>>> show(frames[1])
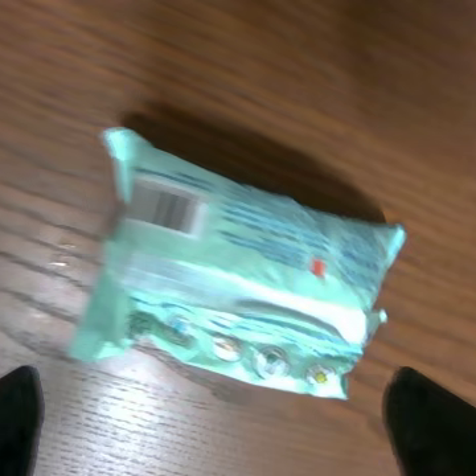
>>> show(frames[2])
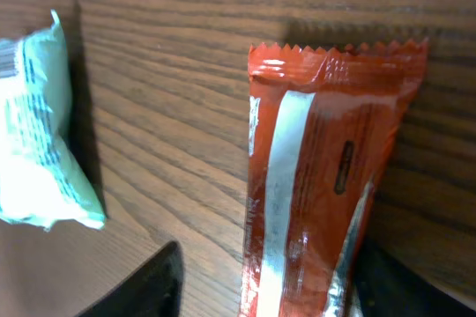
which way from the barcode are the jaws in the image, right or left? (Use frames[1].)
Right.
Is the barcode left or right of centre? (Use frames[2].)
Left.
